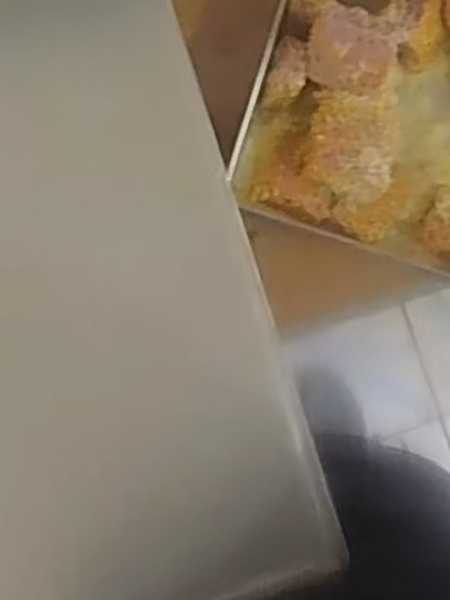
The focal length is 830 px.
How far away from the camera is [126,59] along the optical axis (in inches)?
16.86

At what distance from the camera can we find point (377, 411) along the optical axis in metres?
1.30

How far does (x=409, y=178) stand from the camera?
0.46m

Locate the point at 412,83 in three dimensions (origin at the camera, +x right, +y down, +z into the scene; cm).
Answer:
(10.9, -12.5, 46.5)

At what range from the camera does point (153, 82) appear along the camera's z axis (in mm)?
424

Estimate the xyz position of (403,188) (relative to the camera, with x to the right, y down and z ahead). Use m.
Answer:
(0.100, -0.062, 0.453)

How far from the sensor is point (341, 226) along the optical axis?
444 millimetres

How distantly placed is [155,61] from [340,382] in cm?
95.2

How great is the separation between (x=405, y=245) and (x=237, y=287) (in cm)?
10.5

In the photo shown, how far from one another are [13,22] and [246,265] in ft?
0.60

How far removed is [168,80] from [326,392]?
0.95 metres

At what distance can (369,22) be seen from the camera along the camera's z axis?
0.41 m

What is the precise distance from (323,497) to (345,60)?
0.722 ft

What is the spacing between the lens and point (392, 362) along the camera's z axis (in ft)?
4.28

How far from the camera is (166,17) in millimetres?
414

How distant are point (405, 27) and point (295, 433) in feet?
0.71

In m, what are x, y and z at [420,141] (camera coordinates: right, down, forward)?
(0.112, -0.091, 0.462)

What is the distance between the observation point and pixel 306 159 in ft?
1.41
